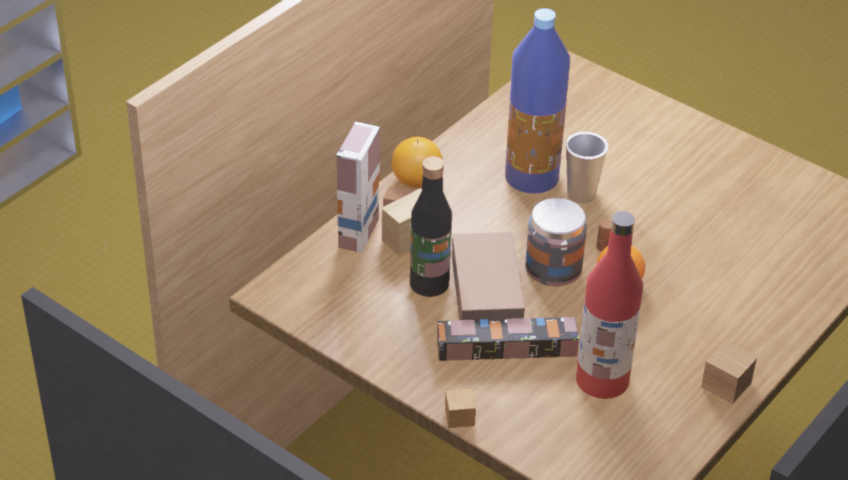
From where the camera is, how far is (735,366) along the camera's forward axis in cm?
238.0

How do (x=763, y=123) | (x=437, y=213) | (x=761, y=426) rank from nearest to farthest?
(x=437, y=213), (x=761, y=426), (x=763, y=123)

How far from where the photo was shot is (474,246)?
100.64 inches

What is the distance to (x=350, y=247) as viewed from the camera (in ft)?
8.57

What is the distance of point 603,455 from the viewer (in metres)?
2.32

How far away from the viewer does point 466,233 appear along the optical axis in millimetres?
2578

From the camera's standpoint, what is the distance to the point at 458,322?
2455 mm

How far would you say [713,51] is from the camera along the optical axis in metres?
4.17

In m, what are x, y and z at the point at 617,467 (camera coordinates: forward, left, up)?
(2.307, -0.260, -0.305)

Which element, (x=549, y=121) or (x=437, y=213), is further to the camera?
(x=549, y=121)

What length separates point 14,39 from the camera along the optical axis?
365.0cm

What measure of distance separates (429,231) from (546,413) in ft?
1.02

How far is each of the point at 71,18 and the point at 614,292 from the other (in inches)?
91.64

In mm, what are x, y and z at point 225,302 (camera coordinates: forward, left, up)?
(2813, 325, -102)

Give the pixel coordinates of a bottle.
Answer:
[537, 108]

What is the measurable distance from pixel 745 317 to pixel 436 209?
48.9 centimetres

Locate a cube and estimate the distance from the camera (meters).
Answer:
(728,372), 2.371 meters

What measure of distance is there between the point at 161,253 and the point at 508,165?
1.844ft

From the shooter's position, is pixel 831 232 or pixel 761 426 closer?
pixel 831 232
